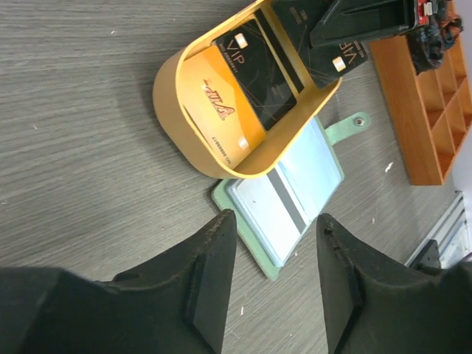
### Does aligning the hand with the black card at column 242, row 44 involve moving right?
nope

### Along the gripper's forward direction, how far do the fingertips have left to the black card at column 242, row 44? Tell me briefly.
Estimated 17.1 centimetres.

